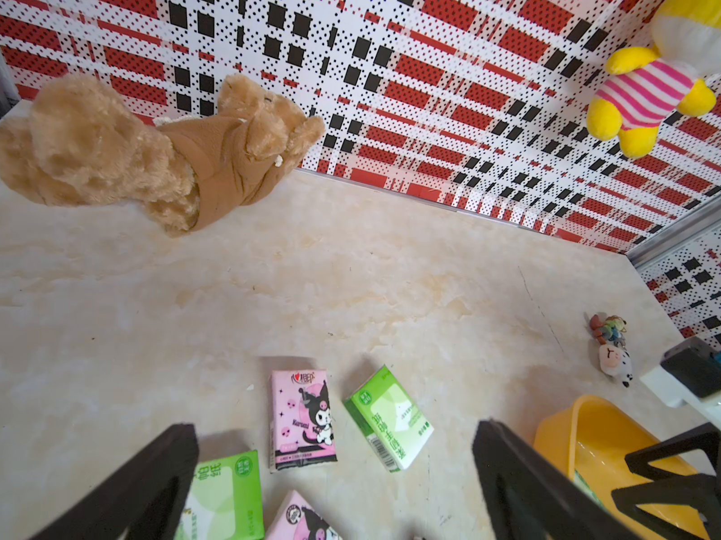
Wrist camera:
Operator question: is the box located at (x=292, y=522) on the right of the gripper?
no
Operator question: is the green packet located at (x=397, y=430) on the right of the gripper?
yes
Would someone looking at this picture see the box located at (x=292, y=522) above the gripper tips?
no
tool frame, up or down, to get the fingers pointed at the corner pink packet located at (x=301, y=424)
down
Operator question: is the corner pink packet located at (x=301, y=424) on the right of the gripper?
no
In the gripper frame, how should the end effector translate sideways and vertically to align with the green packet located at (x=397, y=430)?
0.06 meters to the right; 0.16 meters down
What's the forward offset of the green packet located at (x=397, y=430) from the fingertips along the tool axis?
roughly 0.12 meters
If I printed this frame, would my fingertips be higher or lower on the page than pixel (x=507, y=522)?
higher
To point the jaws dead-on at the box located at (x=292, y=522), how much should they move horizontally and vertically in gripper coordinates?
0.03 meters to the left; 0.17 meters down
